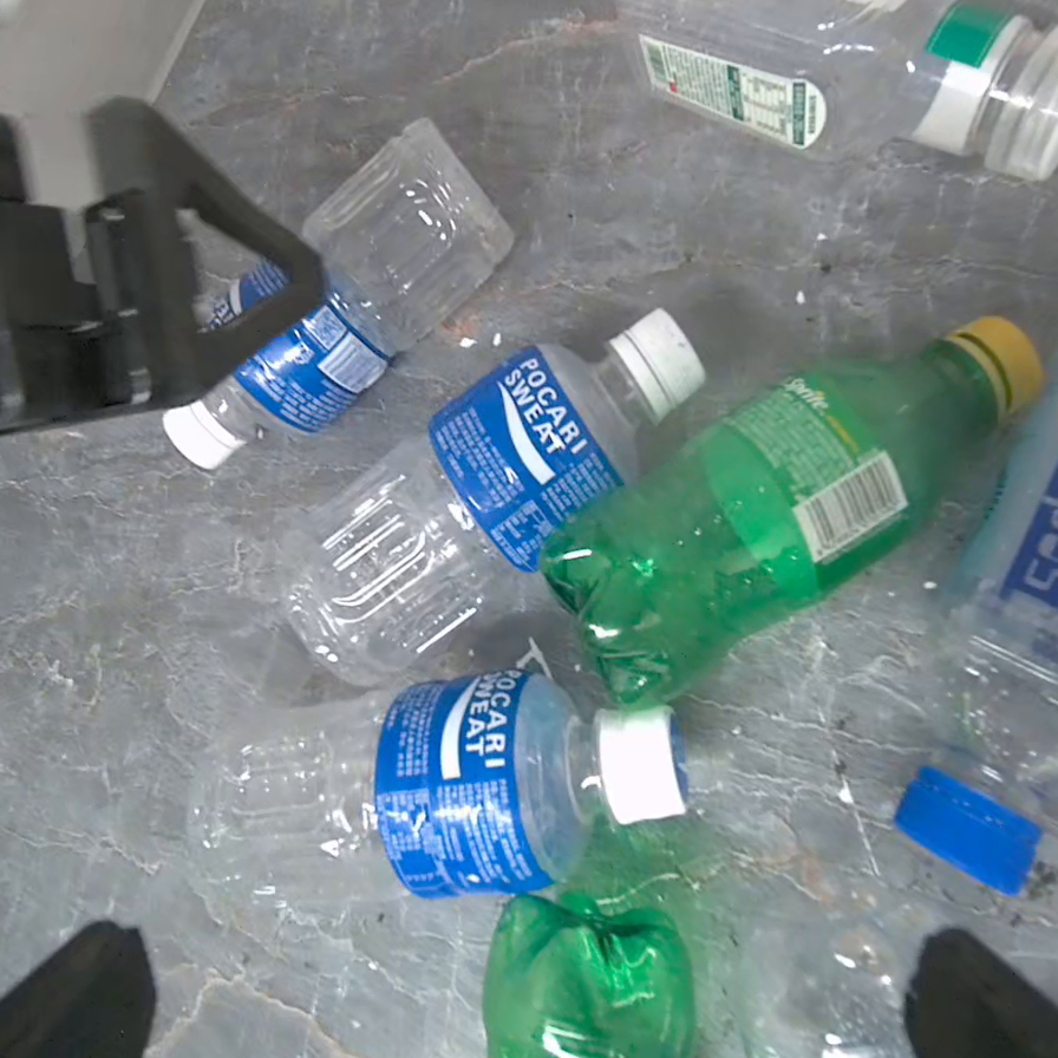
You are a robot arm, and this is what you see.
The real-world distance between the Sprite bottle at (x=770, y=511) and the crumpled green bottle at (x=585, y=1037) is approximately 142 mm.
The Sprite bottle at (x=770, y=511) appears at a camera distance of 221 mm.
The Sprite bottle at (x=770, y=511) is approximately 57 mm in width.
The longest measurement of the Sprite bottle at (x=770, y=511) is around 162 mm.
